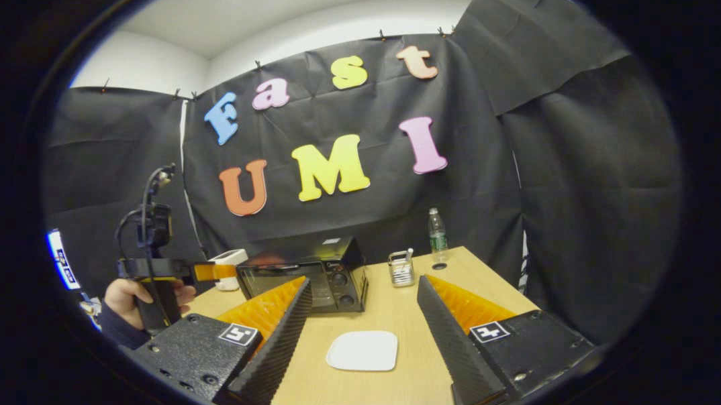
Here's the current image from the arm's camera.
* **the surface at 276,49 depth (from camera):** 123cm.
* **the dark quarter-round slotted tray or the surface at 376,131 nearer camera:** Not in view.
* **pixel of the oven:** 340,263
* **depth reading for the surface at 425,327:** 40cm.
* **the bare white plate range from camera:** 35cm.
